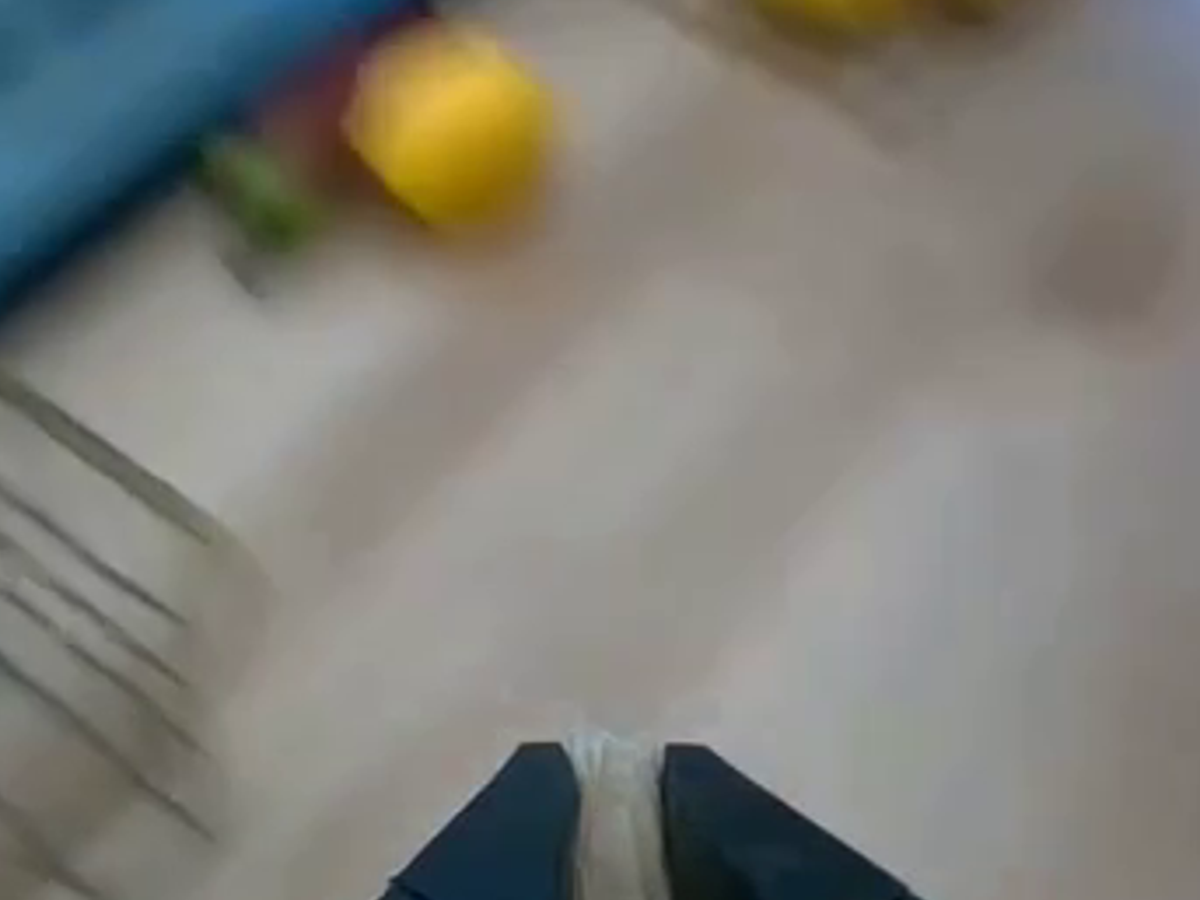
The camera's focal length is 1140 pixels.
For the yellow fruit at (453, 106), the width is 75 millimeters.
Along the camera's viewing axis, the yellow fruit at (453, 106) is 361 millimeters out.
